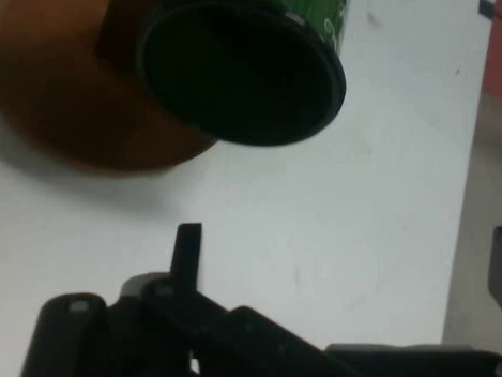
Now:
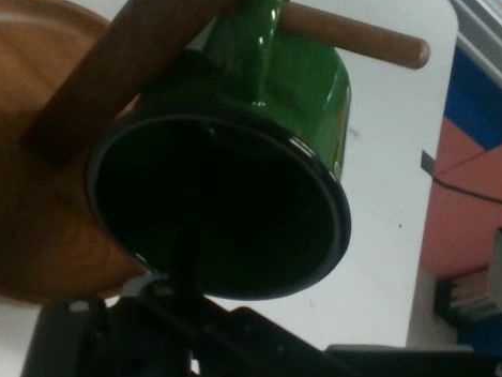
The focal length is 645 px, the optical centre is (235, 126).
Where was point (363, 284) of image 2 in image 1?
[422, 128]
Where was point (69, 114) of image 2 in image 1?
[121, 22]
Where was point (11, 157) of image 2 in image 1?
[90, 66]
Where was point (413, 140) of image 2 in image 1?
out of view
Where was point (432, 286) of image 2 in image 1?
out of view
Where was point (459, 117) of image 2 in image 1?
out of view
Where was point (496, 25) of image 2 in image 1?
out of view
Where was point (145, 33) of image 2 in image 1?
out of view
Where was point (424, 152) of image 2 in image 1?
out of view
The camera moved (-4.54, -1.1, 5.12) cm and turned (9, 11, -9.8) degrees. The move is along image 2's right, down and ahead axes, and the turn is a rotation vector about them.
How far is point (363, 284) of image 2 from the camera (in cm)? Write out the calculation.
In image 1: (422, 128)
Lens distortion: small
Without the rotation = (422, 128) rotated by (-9, -11, 9.8) degrees = (284, 249)
Parallax in x = 284 - 363 = -79 px
Pixels from centre = 284 - 235 = 49 px
Depth = (focal length × move right - pixels from centre × move ahead) / parallax = (645 × (-4.54) - 49 × 5.12) / (-79) = (-2928.3 - 250.88) / (-79) = -3179.18 / (-79) = 40.2 cm
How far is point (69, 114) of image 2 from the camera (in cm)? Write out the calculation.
In image 1: (121, 22)
Lens distortion: small
Without the rotation = (121, 22) rotated by (-9, -11, 9.8) degrees = (2, 92)
Parallax in x = 2 - 69 = -67 px
Pixels from centre = 2 - 235 = -233 px
Depth = (focal length × move right - pixels from centre × move ahead) / parallax = (645 × (-4.54) - (-233) × 5.12) / (-67) = (-2928.3 - (-1192.96)) / (-67) = -1735.34 / (-67) = 25.9 cm
